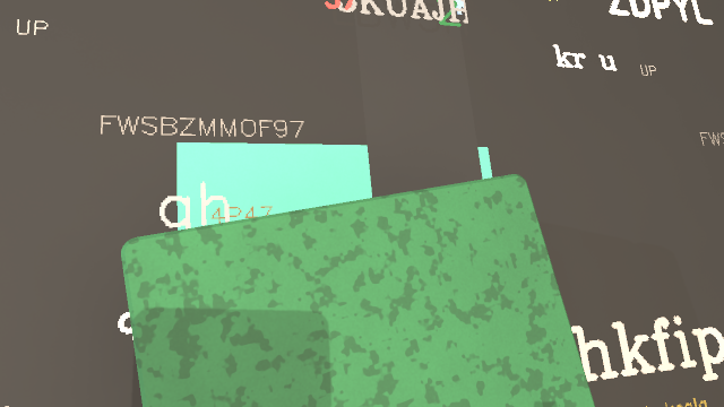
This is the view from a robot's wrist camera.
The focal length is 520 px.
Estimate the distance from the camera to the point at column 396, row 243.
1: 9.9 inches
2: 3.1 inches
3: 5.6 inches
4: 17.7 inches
3
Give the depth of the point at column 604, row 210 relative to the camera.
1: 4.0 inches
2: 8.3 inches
2
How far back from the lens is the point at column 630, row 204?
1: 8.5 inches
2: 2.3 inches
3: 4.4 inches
1
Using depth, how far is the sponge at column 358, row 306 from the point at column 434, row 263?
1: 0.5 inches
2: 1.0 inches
2
